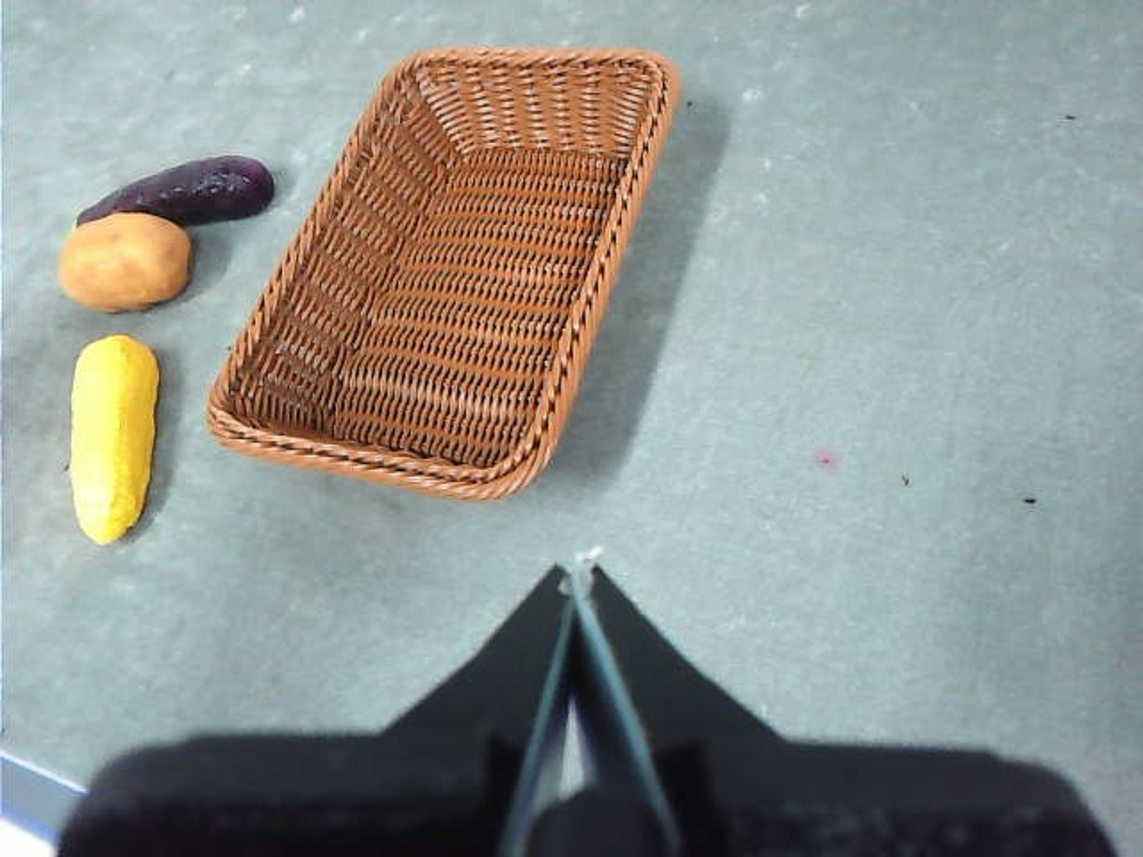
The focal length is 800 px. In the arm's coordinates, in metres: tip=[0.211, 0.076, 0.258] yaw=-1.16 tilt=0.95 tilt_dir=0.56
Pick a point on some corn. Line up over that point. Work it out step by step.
Corn: pixel (113, 440)
Going straight down, the gripper lands at: (699, 794)
Gap right in the picture ~ -0.313 m
Gap up in the picture ~ 0.185 m
Picture right, in the arm's axes = (cos(yaw), sin(yaw)) = (cos(-1.16), sin(-1.16)) = (0.399, -0.917)
Picture up, in the arm's axes = (-sin(yaw), cos(yaw)) = (0.917, 0.399)
Move = gap right * picture right + gap up * picture up = -0.313 * (0.399, -0.917) + 0.185 * (0.917, 0.399) = (0.045, 0.361) m
Target = tip + move = (0.211, 0.076) + (0.045, 0.361) = (0.256, 0.437) m
Length of the move = sqrt(0.045**2 + 0.361**2) = 0.364 m
Lined up already (within 0.02 m)? 0.364 >= 0.02, so no
